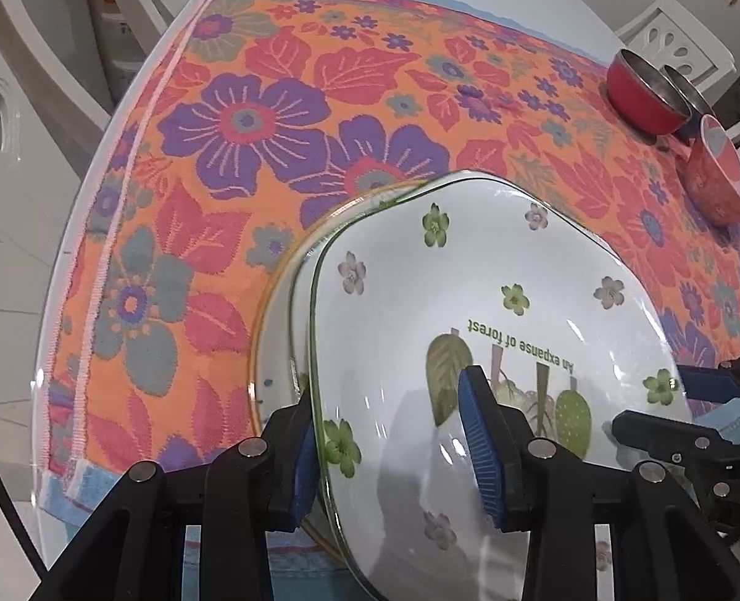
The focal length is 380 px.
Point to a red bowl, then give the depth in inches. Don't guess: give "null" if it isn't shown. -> column 642, row 98, 11.4in
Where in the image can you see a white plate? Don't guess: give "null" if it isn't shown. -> column 460, row 261
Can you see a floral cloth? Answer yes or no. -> yes
